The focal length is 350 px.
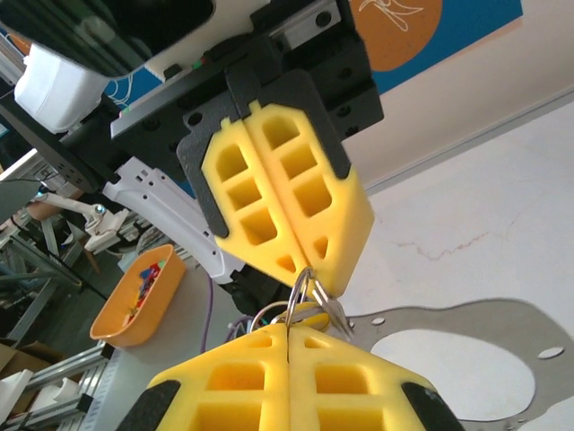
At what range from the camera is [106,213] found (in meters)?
1.352

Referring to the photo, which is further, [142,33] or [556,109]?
[556,109]

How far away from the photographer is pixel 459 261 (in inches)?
18.55

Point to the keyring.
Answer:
(298,291)

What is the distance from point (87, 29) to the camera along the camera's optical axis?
0.291ft

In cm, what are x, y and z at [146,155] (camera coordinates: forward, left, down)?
(14.3, 5.6, -2.4)

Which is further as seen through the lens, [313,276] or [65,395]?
[65,395]

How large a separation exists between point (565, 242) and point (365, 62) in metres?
0.413

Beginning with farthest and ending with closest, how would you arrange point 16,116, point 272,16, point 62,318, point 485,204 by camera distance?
point 62,318
point 485,204
point 16,116
point 272,16

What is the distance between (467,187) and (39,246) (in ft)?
12.787

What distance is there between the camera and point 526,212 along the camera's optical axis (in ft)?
1.533

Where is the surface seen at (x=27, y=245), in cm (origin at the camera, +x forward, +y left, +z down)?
(325.3, 240.4, 28.0)

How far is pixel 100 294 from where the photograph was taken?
252.6cm

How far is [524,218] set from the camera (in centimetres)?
46.2

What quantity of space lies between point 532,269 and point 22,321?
12.077 feet

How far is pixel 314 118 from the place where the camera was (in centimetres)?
10.9

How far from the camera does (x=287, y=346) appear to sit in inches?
3.05

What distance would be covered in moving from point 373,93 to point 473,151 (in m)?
0.544
